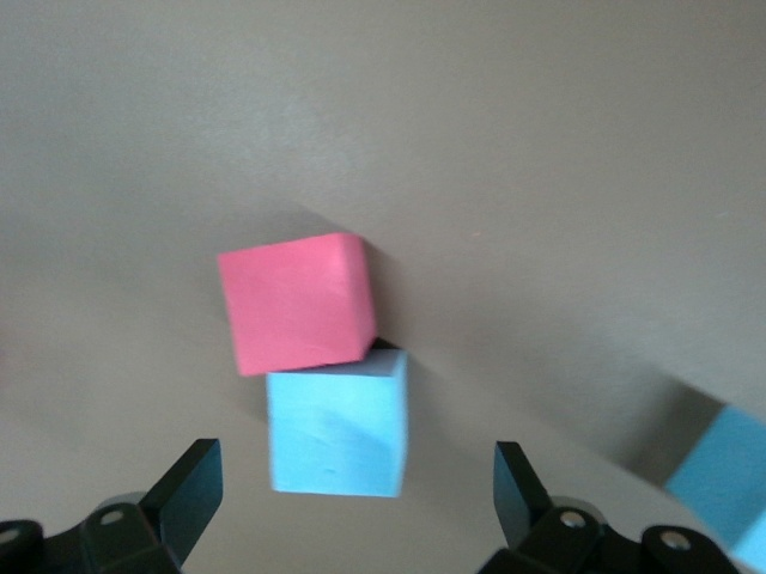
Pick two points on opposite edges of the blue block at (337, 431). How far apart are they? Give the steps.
True size ≈ 6.2 cm
Opposite edges: (336, 365), (338, 495)
Apparent size = √((338 − 336)² + (495 − 365)²) = 130 px
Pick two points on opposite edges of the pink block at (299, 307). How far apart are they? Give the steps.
True size ≈ 5.9 cm
Opposite edges: (289, 241), (308, 366)
Apparent size = √((308 − 289)² + (366 − 241)²) = 126 px
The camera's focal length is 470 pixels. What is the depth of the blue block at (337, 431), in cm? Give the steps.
Distance = focal length × true size / apparent size = 470 × 6.2 / 130 = 22.4 cm
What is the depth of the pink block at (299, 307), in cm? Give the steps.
Distance = focal length × true size / apparent size = 470 × 5.9 / 126 = 22.0 cm
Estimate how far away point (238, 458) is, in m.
0.29
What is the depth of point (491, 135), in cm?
25.4
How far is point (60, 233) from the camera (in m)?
0.28
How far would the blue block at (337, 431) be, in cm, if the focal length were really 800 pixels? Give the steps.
Distance = focal length × true size / apparent size = 800 × 6.2 / 130 = 38.2 cm
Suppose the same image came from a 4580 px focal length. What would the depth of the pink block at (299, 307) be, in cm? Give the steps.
Distance = focal length × true size / apparent size = 4580 × 5.9 / 126 = 214.5 cm
